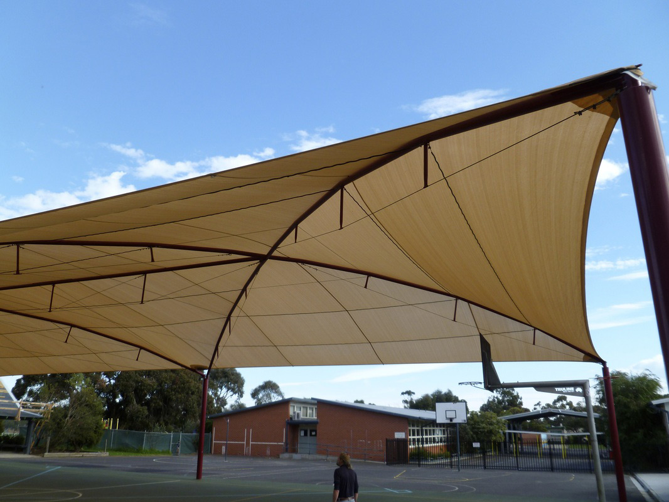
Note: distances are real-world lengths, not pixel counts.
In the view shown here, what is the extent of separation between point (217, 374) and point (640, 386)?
58334 mm

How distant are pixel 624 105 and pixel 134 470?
25.5 meters

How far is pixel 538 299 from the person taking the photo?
10.3m

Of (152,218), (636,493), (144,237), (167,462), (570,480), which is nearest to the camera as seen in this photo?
(152,218)

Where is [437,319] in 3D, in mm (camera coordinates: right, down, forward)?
(2883, 1919, 14273)

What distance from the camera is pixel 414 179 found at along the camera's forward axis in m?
7.54

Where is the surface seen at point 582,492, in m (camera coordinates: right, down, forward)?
(8.27, 8.06, 17.03)

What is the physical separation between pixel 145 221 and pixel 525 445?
208ft

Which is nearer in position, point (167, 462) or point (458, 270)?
point (458, 270)

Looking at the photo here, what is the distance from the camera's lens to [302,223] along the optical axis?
1009 centimetres

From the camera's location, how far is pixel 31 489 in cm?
1488

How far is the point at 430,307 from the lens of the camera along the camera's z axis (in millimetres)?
13641

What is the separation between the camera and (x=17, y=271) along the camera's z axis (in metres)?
10.5

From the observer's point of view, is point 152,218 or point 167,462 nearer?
point 152,218

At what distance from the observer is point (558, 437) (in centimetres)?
6150

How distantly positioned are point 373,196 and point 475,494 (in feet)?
41.9

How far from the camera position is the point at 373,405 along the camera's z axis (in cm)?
4700

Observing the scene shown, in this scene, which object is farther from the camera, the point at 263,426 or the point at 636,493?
the point at 263,426

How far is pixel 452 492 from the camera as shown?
55.6 feet

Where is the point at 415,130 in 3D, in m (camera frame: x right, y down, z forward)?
(0.88, -1.30, 5.51)

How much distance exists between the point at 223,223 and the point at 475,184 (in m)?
4.42

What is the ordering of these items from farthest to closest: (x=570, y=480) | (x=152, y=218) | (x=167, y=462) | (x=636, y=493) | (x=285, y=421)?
(x=285, y=421) → (x=167, y=462) → (x=570, y=480) → (x=636, y=493) → (x=152, y=218)

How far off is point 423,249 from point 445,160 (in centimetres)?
315
